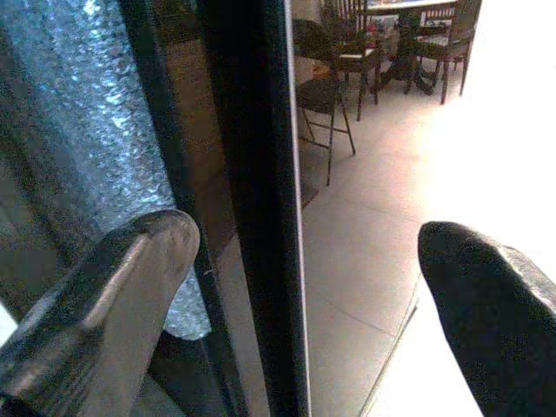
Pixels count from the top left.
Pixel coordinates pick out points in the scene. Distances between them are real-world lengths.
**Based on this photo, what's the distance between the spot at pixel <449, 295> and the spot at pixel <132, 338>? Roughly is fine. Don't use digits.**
Seven centimetres

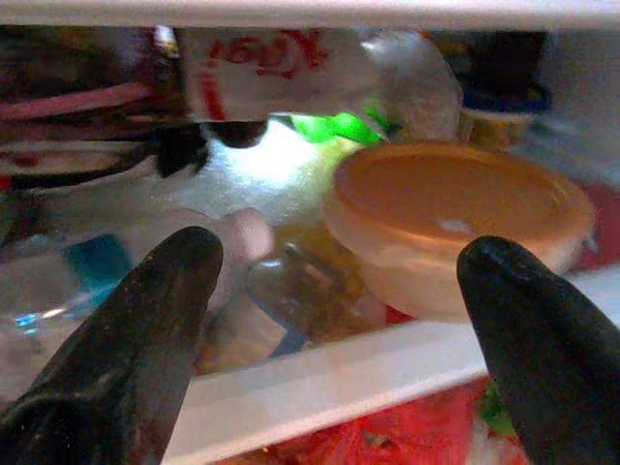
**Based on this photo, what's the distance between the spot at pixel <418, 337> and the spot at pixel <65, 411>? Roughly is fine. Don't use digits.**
Fifteen centimetres

